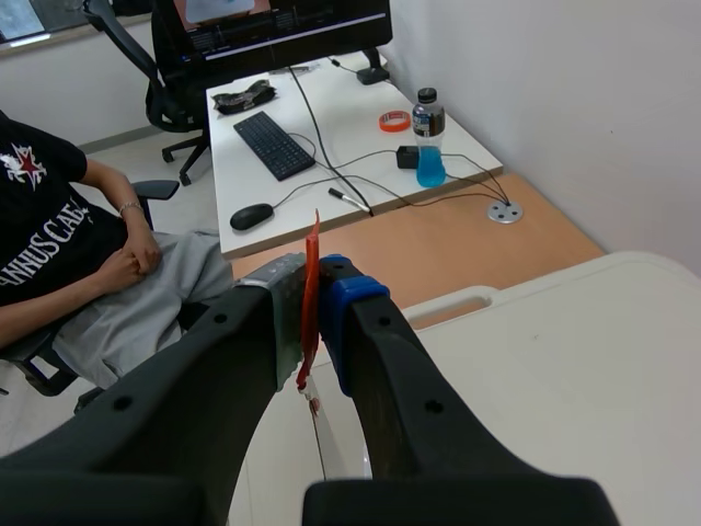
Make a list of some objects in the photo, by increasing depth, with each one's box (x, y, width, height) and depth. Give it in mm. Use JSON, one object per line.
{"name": "plastic bottle", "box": [413, 88, 34, 99], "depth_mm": 902}
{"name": "black office chair", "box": [0, 181, 208, 231], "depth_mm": 923}
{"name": "black computer mouse", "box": [230, 204, 44, 27], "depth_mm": 1010}
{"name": "black power adapter", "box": [397, 146, 23, 24], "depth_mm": 1062}
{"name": "black computer monitor", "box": [157, 0, 235, 85], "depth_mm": 1180}
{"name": "black keyboard", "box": [234, 112, 81, 69], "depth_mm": 1231}
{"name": "orange tape roll", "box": [379, 111, 33, 22], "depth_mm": 1264}
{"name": "black office chair", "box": [83, 0, 127, 186], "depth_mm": 2411}

